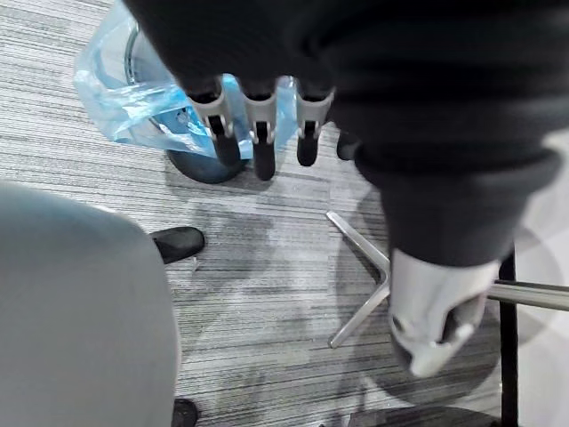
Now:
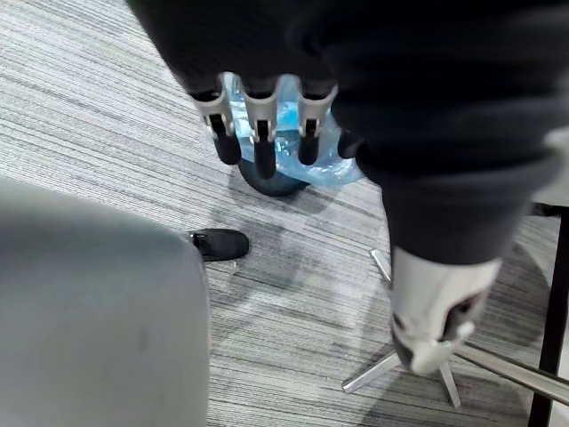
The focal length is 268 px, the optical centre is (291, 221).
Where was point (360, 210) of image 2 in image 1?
[307, 177]
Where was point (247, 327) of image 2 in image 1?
[224, 316]
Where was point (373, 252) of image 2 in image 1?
[329, 214]
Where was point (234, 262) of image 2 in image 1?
[193, 258]
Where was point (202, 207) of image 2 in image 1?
[144, 211]
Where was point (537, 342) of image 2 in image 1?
hidden
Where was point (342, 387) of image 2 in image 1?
[329, 344]
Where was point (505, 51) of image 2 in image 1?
on the gripper
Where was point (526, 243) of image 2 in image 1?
hidden
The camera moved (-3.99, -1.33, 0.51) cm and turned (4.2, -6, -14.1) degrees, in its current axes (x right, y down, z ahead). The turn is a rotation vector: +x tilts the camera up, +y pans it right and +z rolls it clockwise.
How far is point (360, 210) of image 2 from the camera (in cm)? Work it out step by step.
Match in image 1: (307, 177)
Lens distortion: small
Corrected for the turn = (307, 177) rotated by (-4.2, 6, 14.1) degrees = (343, 205)
Parallax in x = 343 - 360 = -17 px
Pixels from centre = 343 - 291 = 52 px
Depth = (focal length * move right - pixels from centre * move ahead) / parallax = (268 * (-3.99) - 52 * 0.51) / (-17) = (-1069.32 - 26.52) / (-17) = -1095.84 / (-17) = 64.5 cm
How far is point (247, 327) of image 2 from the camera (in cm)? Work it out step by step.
Match in image 1: (224, 316)
Lens distortion: small
Corrected for the turn = (224, 316) rotated by (-4.2, 6, 14.1) degrees = (228, 320)
Parallax in x = 228 - 247 = -19 px
Pixels from centre = 228 - 291 = -63 px
Depth = (focal length * move right - pixels from centre * move ahead) / parallax = (268 * (-3.99) - (-63) * 0.51) / (-19) = (-1069.32 - (-32.13)) / (-19) = -1037.19 / (-19) = 54.6 cm
